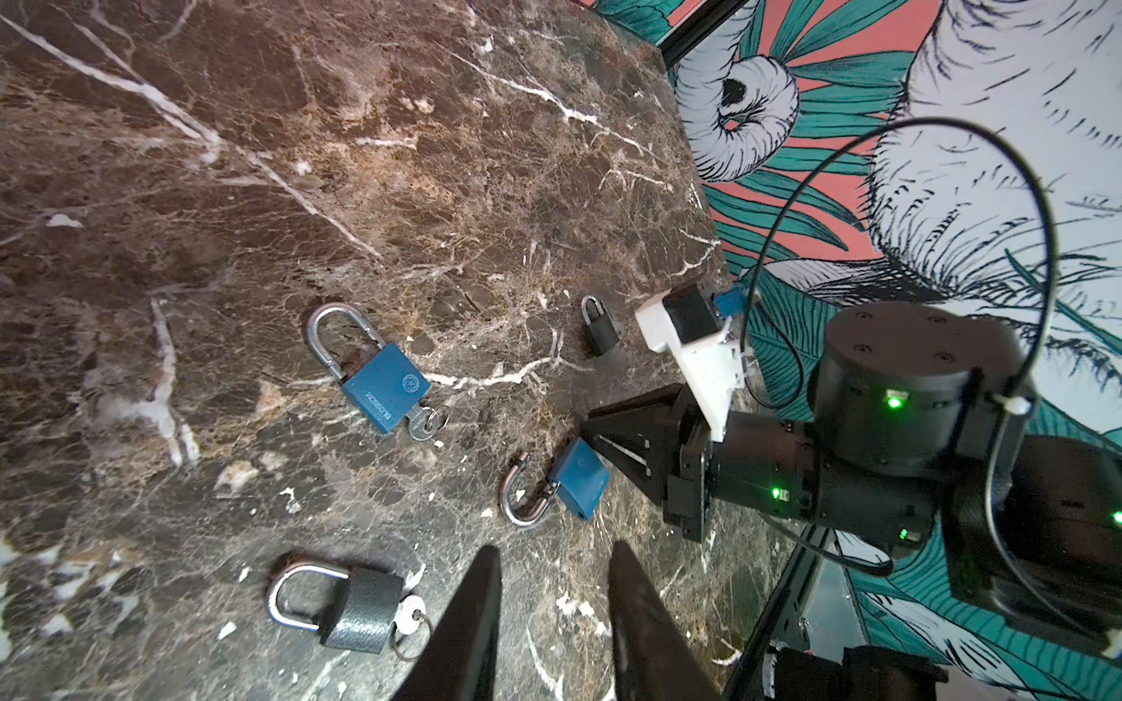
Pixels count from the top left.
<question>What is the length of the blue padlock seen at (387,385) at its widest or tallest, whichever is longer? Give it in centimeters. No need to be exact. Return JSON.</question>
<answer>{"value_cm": 9}</answer>
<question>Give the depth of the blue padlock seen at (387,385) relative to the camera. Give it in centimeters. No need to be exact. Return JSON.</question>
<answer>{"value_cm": 22}</answer>
